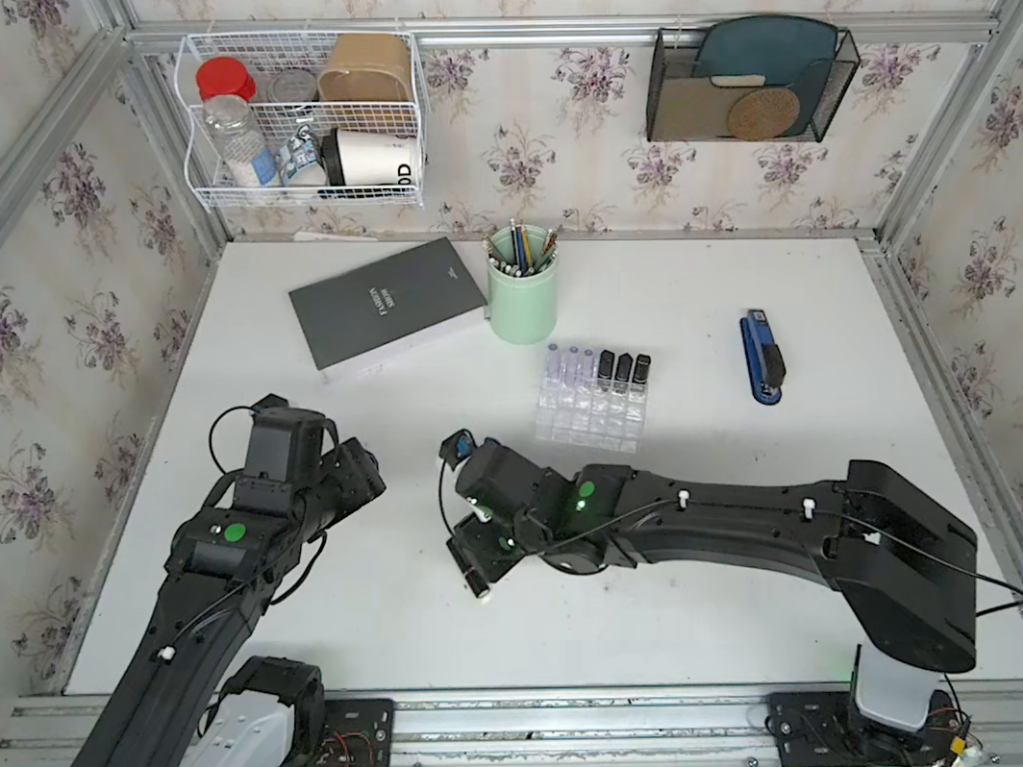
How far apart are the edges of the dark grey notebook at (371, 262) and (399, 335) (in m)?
0.148
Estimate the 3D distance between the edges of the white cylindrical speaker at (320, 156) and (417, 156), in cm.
12.6
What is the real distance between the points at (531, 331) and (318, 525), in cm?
50.7
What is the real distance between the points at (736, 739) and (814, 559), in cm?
42.5
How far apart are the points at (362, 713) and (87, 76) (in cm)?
81.2
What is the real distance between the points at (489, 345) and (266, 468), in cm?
53.3
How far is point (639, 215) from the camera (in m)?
1.246
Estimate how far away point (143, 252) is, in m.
1.052
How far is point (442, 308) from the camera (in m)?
1.074
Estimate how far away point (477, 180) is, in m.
1.196
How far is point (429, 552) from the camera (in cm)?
87.9
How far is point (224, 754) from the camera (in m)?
0.564
